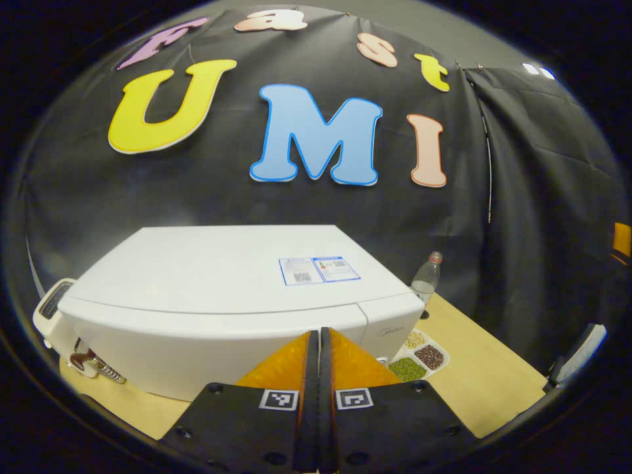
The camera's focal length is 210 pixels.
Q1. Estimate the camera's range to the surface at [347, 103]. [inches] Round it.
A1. 19 inches

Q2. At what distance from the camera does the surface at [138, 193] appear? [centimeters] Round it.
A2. 35 centimeters

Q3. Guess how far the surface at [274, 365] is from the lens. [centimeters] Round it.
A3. 9 centimeters

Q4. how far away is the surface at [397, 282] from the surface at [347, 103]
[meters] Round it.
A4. 0.54 meters

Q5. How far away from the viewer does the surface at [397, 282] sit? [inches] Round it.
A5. 9 inches

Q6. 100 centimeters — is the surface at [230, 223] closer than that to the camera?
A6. yes

